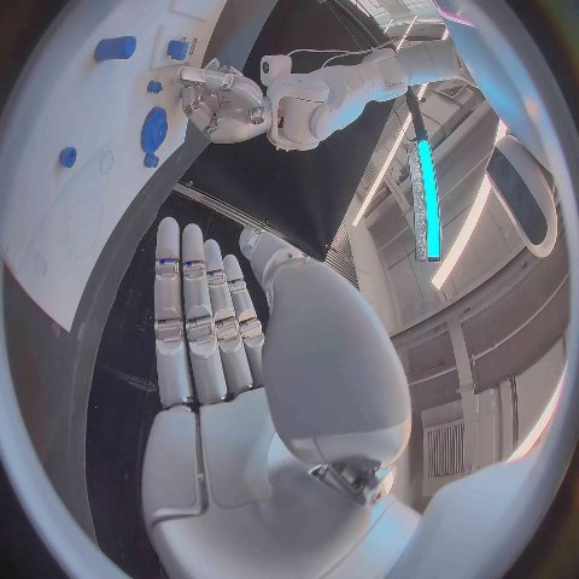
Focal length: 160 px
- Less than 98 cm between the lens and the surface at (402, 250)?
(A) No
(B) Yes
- (A)
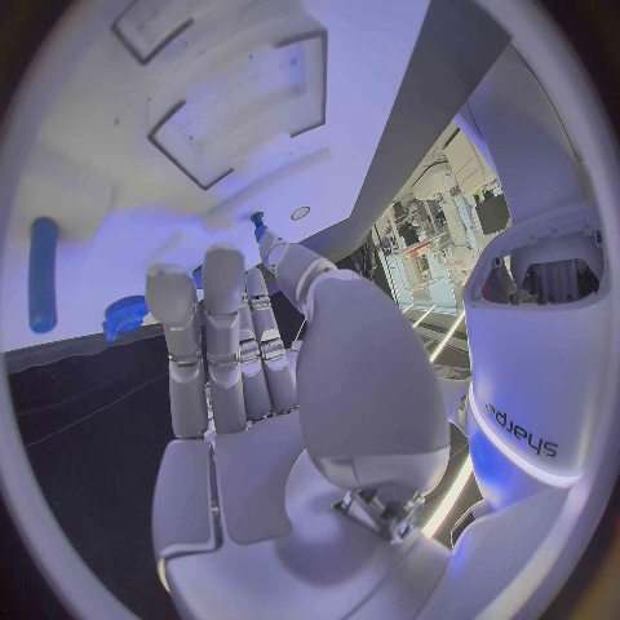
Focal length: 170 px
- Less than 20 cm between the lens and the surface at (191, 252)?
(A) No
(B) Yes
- (B)
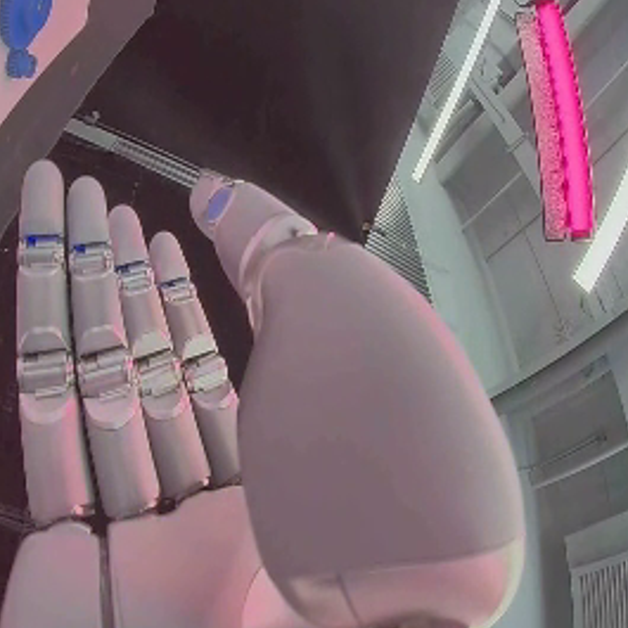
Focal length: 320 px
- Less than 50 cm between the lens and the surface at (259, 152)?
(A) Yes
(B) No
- (B)
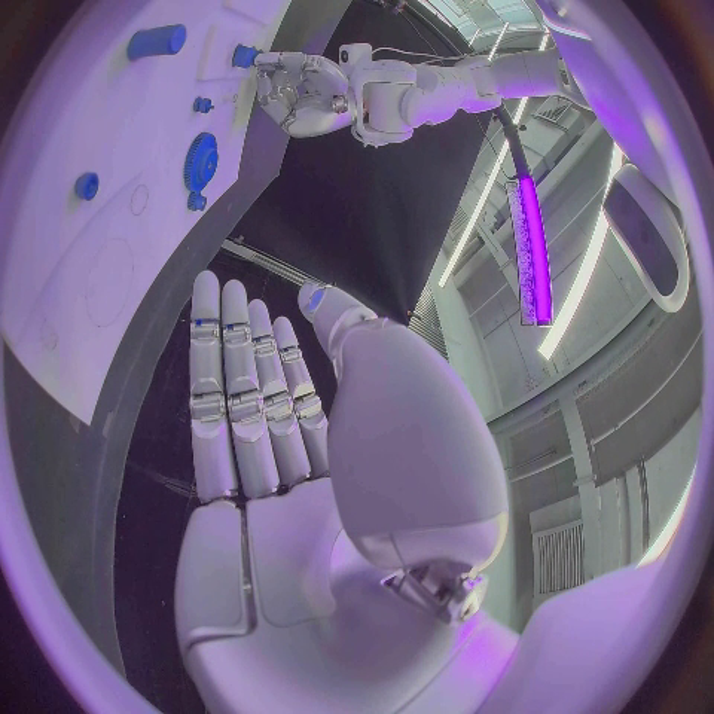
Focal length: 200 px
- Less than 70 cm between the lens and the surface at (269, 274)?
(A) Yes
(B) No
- (B)
